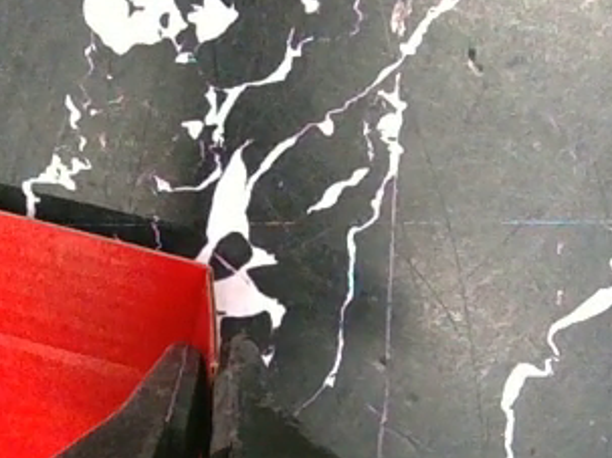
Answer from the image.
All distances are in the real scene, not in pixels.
Straight-line distance, the spot at (485, 392) to the spot at (447, 414)?
0.8 cm.

Is the spot at (251, 428) nearer the camera than the spot at (588, 146), or is it the reverse?
The spot at (251, 428).

What's the spatial distance between the spot at (417, 162) and the spot at (588, 146)?
2.8 cm.

Distance of the spot at (417, 162) from the lens?
15.0 cm.

What's the distance to the spot at (255, 150) from the camera position?
15.0 cm.

Depth reading at the spot at (229, 168)?
15.1 cm.

